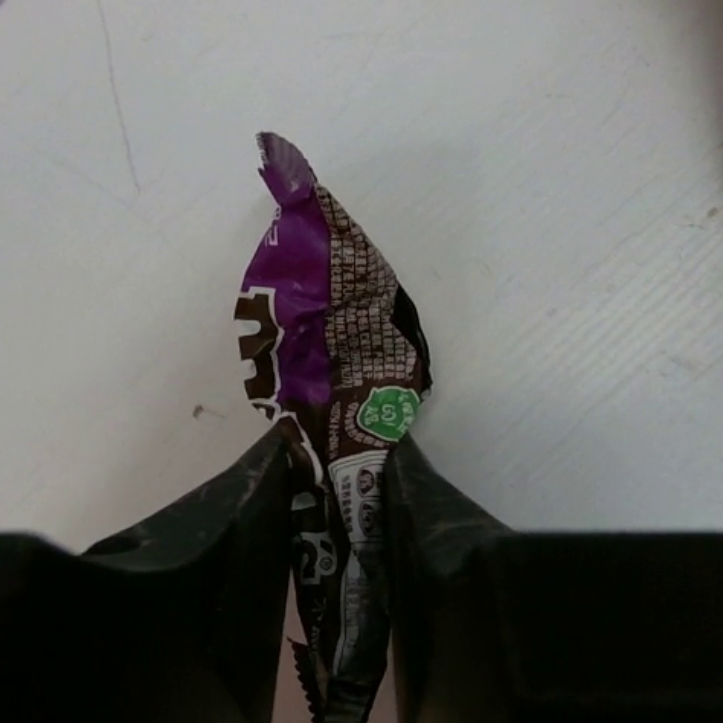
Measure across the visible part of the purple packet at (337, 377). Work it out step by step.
Physical size: about 10.4 cm
Endpoints: (304, 157), (383, 673)
Apparent size = sqrt((383 - 304)^2 + (673 - 157)^2) = 522 px
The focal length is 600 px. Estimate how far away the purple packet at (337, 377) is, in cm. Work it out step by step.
Depth = focal length * physical size / apparent size = 600 * 10.4 / 522 = 12.0 cm
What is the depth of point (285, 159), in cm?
11.8
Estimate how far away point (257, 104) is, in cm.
17.4
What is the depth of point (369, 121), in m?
0.163
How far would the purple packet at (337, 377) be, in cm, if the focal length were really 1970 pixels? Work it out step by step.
Depth = focal length * physical size / apparent size = 1970 * 10.4 / 522 = 39.2 cm
